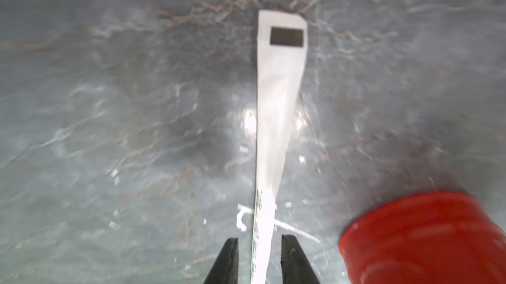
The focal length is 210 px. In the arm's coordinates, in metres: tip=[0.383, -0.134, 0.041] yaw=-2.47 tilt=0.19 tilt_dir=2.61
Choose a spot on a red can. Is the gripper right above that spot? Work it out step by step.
Red can: pixel (439, 271)
Spot straight below the gripper: (258, 203)
Offset right in the image ≈ 0.079 m
Offset up in the image ≈ -0.008 m
Image right, in the arm's axes = (cos(yaw), sin(yaw)) = (cos(-2.47), sin(-2.47)) = (-0.783, -0.622)
Image up, in the arm's axes = (-sin(yaw), cos(yaw)) = (0.622, -0.783)
Move = offset right × image right + offset up × image up = 0.079 × (-0.783, -0.622) + (-0.008) × (0.622, -0.783) = (-0.067, -0.043) m
Goal = tip + move = (0.383, -0.134) + (-0.067, -0.043) = (0.316, -0.177) m
Length of the move = √((-0.067)² + (-0.043)²) = 0.080 m
Lined up (within 0.02 m)? 0.080 ≥ 0.02, so no
